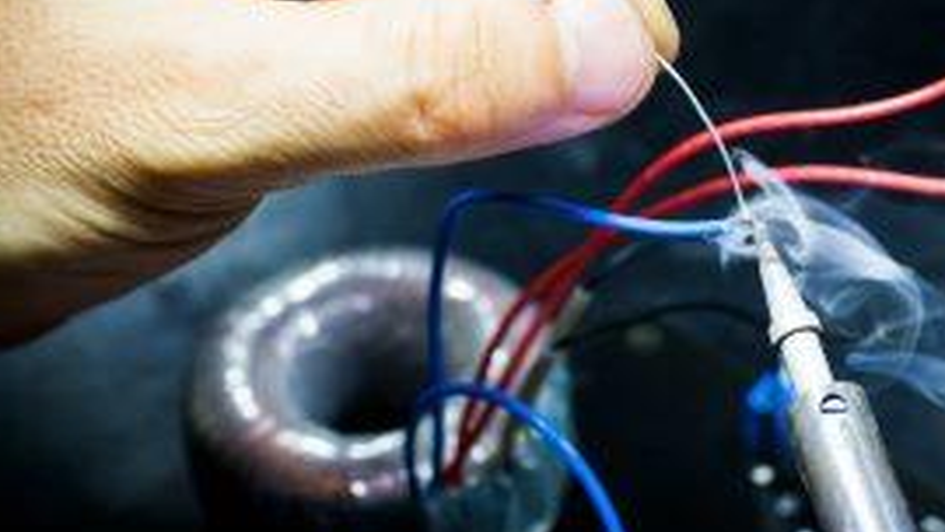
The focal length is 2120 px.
The thin silver wire at (715, 134) and the blue wire at (593, 498) sit about 64 millimeters from each other.
